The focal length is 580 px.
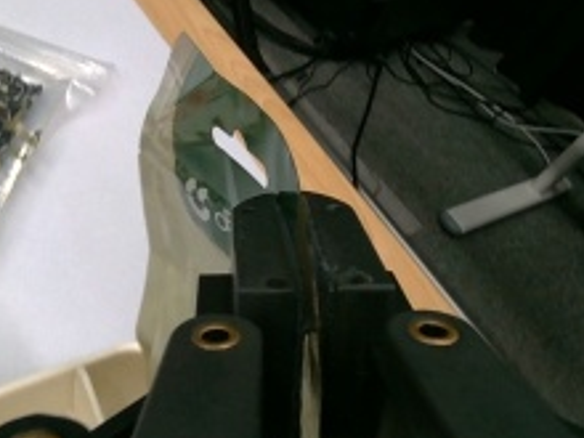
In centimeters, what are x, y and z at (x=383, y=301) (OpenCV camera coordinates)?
(1.2, 1.1, 7.9)

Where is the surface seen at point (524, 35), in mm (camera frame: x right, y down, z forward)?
(752, -600, 1938)

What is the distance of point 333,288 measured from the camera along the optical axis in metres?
0.078

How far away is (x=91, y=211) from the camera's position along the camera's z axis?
305 mm

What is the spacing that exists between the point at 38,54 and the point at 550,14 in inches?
73.10

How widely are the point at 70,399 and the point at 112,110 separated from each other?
0.204 meters

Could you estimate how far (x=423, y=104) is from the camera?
1748 mm

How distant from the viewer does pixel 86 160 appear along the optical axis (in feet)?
1.063

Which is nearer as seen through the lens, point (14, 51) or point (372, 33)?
point (14, 51)

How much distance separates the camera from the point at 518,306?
4.485 ft

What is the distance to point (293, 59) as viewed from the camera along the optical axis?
1654mm

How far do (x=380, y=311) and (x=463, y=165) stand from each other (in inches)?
63.80

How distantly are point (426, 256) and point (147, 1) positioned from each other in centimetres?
103.2

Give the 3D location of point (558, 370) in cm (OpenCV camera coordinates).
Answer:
(56.3, 32.1, 129.2)

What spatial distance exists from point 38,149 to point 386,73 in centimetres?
157.9

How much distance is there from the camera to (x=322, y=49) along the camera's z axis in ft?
5.520

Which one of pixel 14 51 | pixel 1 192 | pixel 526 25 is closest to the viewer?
pixel 1 192

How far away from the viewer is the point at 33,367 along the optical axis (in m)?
0.246

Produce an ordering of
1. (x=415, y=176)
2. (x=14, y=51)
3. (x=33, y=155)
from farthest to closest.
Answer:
(x=415, y=176) → (x=14, y=51) → (x=33, y=155)

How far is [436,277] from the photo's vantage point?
133.6 centimetres

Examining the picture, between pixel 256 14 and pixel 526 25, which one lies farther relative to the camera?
pixel 526 25

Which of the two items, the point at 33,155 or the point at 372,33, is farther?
the point at 372,33

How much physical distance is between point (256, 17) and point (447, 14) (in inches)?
24.53
